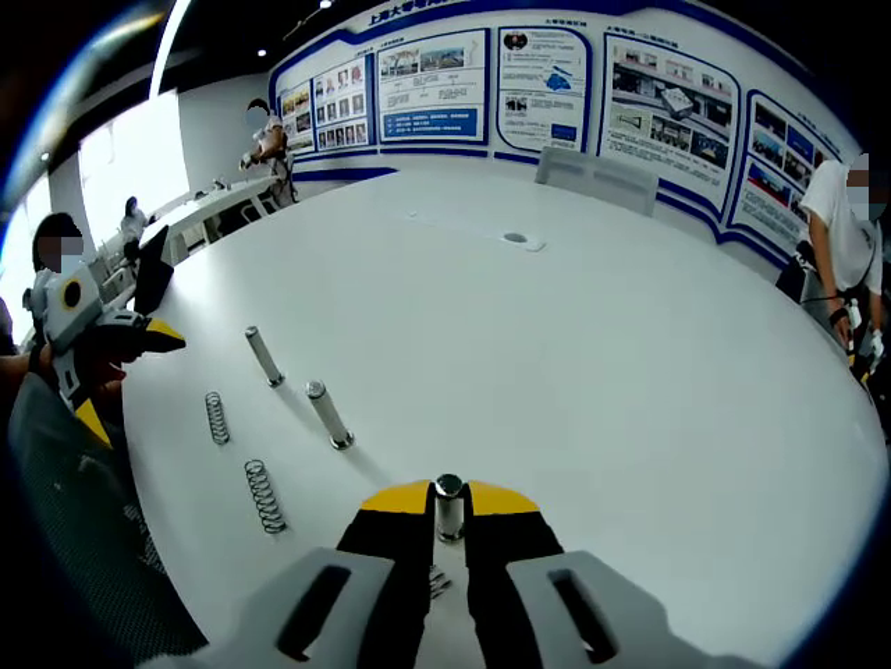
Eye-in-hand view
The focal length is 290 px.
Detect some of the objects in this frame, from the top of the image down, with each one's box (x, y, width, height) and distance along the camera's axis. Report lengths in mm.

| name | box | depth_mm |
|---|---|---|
| grey chair | [535, 148, 124, 68] | 724 |
| metal coil spring | [205, 392, 25, 53] | 177 |
| metal coil spring | [245, 460, 42, 74] | 137 |

